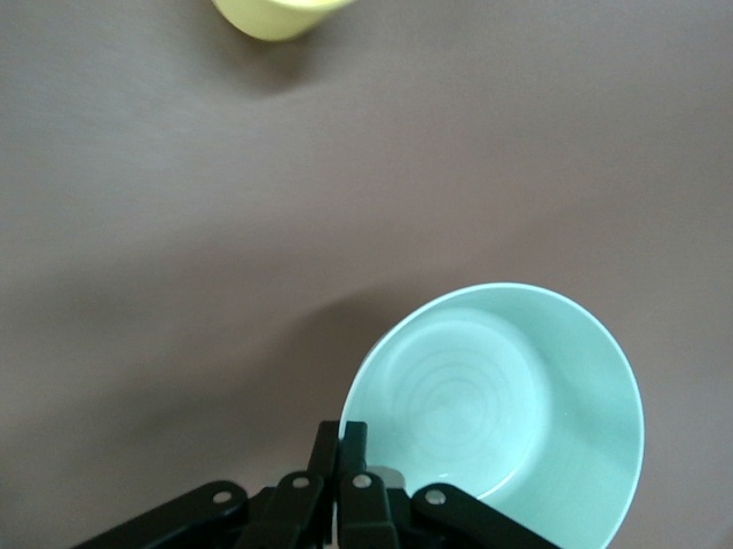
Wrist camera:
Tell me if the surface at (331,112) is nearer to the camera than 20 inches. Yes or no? yes
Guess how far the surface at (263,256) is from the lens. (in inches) ~9.7 inches
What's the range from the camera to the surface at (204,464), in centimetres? ~25.8 centimetres
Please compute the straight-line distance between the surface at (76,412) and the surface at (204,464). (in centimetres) ~7.5 centimetres
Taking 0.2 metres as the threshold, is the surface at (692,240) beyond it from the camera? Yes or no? yes
